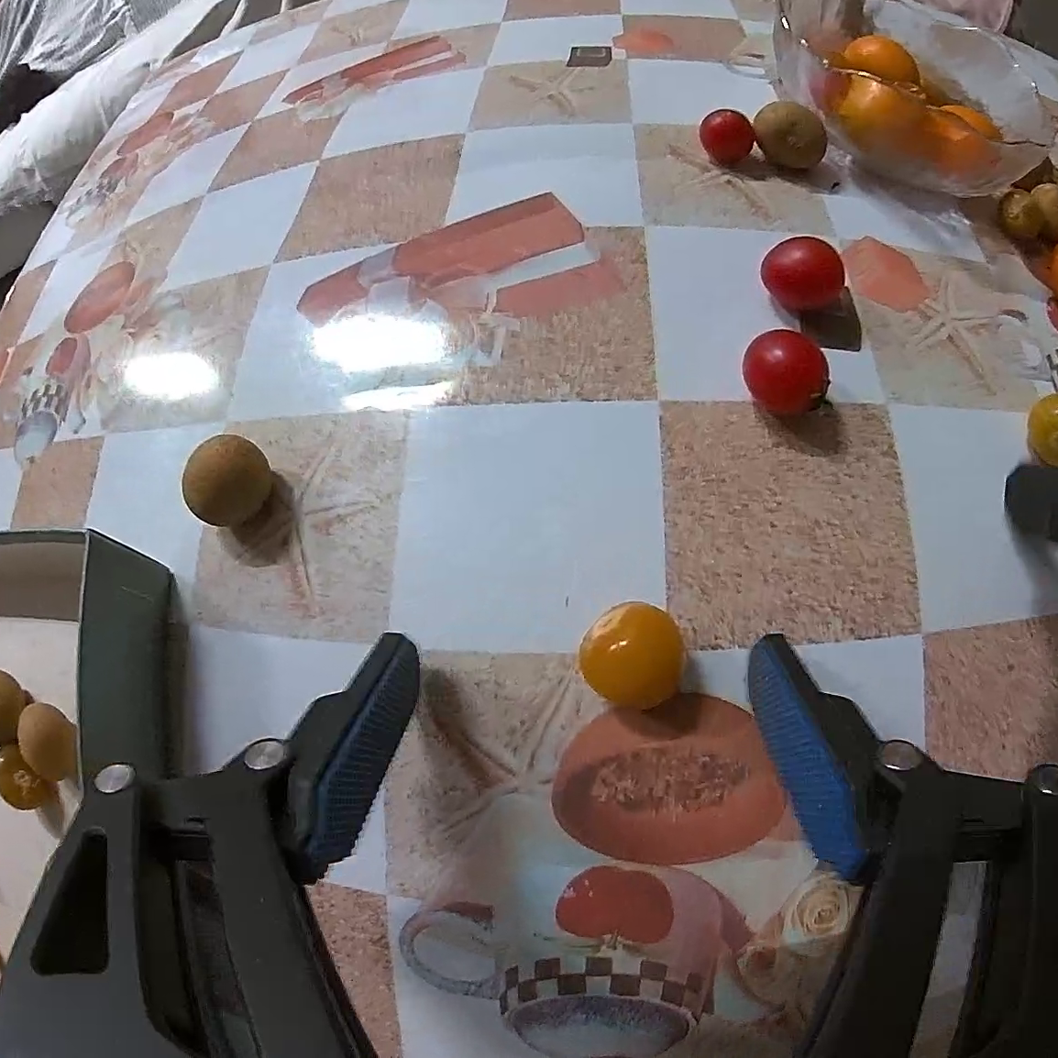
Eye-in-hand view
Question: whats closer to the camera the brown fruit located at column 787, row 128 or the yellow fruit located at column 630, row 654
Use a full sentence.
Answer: Looking at the brown fruit located at column 787, row 128 and the yellow fruit located at column 630, row 654, the camera sits closer to the yellow fruit.

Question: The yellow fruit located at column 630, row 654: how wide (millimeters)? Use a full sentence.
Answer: Side to side, the width of the yellow fruit located at column 630, row 654 is about 21 mm.

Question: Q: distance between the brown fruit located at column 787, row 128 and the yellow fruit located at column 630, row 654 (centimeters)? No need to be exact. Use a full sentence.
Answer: A string stretched from the brown fruit located at column 787, row 128 to the yellow fruit located at column 630, row 654 would measure 18 cm.

